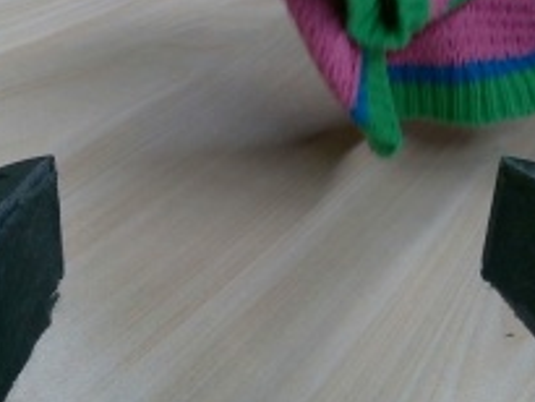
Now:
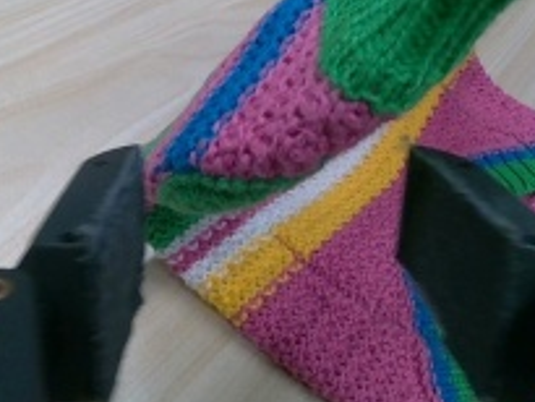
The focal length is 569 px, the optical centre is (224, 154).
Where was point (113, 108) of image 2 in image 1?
[114, 90]
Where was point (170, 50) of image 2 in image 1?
[171, 41]
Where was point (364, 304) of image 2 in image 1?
moved
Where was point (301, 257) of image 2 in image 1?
moved
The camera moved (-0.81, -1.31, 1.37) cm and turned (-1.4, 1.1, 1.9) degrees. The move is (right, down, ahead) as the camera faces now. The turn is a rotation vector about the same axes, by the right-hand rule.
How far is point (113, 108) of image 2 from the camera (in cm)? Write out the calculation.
Match in image 1: (114, 90)
Lens distortion: small
With the camera's turn undone = (114, 90) rotated by (1.4, -1.1, -1.9) degrees = (100, 79)
Disparity in y = 79 - 108 = -29 px
Pixels from centre = 79 - 154 = -75 px
Depth = (focal length * move down - pixels from centre * move ahead) / disparity = (569 * (-1.31) - (-75) * 1.37) / (-29) = (-745.39 - (-102.75)) / (-29) = -642.64 / (-29) = 22.2 cm
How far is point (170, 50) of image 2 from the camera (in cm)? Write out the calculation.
Match in image 1: (171, 41)
Lens distortion: small
With the camera's turn undone = (171, 41) rotated by (1.4, -1.1, -1.9) degrees = (156, 28)
Disparity in y = 28 - 50 = -22 px
Pixels from centre = 28 - 154 = -126 px
Depth = (focal length * move down - pixels from centre * move ahead) / disparity = (569 * (-1.31) - (-126) * 1.37) / (-22) = (-745.39 - (-172.62)) / (-22) = -572.77 / (-22) = 26.0 cm
